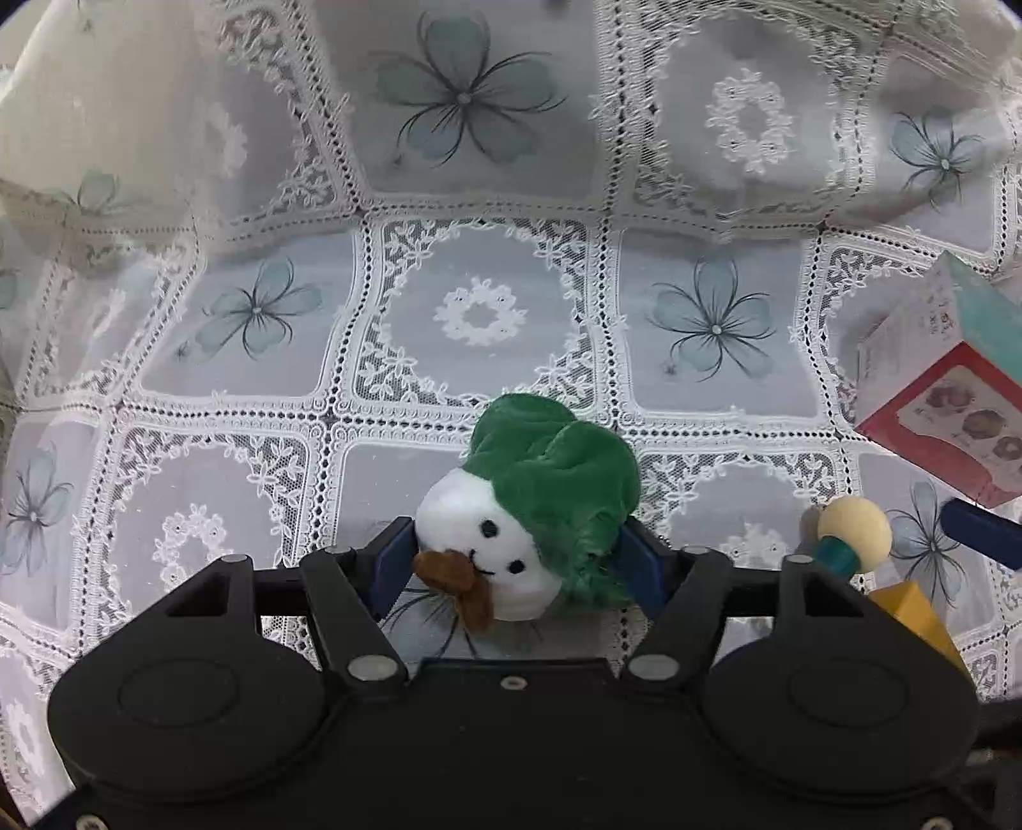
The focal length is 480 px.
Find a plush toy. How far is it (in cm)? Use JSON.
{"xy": [511, 511], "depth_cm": 12.4}
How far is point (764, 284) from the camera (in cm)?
23.1
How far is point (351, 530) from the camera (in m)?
0.18
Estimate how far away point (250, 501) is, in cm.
17.7
